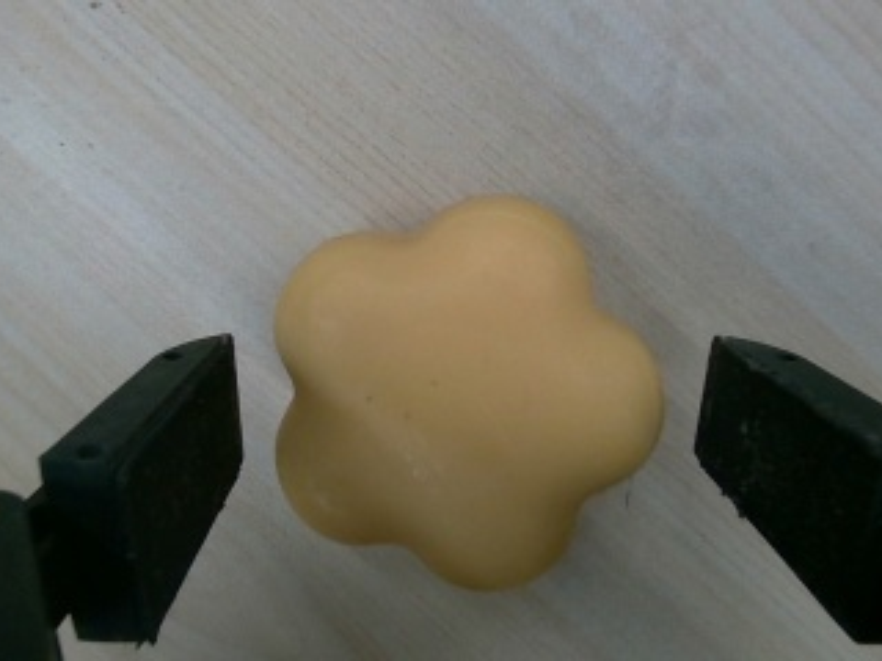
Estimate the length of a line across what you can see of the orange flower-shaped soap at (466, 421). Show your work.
Actual span ≈ 6.0 cm
Opposite edges: (412, 234), (515, 586)
Span in the image = √((515 − 412)² + (586 − 234)²) = 367 px
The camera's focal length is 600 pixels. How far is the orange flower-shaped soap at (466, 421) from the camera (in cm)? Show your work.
Distance = focal length × actual span / span in the image = 600 × 6.0 / 367 = 9.8 cm
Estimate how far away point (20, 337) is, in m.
0.130
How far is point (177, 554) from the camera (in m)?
0.073
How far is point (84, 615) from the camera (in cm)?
6.4
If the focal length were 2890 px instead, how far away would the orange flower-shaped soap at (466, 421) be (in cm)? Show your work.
Distance = focal length × actual span / span in the image = 2890 × 6.0 / 367 = 47.2 cm
